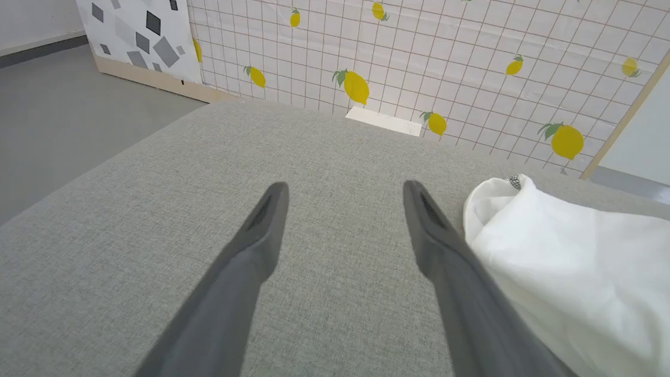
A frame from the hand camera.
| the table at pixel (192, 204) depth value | 249 mm |
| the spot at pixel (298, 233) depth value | 231 mm |
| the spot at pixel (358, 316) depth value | 185 mm |
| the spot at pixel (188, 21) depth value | 929 mm |
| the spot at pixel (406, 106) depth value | 871 mm |
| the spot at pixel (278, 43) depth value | 884 mm |
